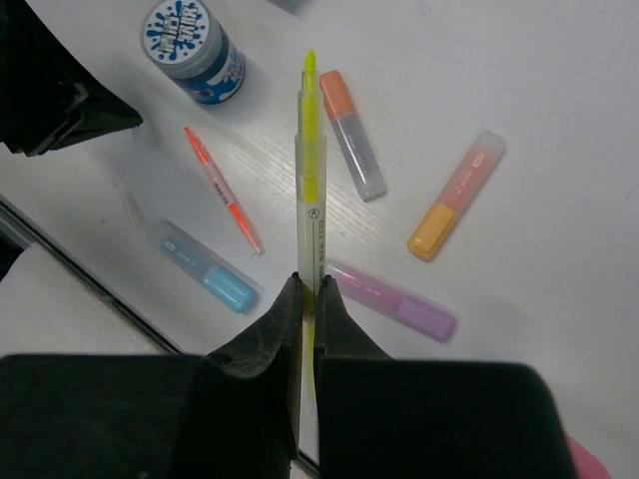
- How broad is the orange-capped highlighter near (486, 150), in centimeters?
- 2.2 cm.
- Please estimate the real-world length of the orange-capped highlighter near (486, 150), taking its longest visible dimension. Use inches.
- 4.9 in.
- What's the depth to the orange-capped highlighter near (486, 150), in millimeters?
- 323 mm.
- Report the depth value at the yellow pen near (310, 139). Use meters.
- 0.123 m.
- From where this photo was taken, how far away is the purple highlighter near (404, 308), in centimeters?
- 31.5 cm.
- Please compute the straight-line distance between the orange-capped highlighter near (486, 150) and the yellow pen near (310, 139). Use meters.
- 0.246 m.
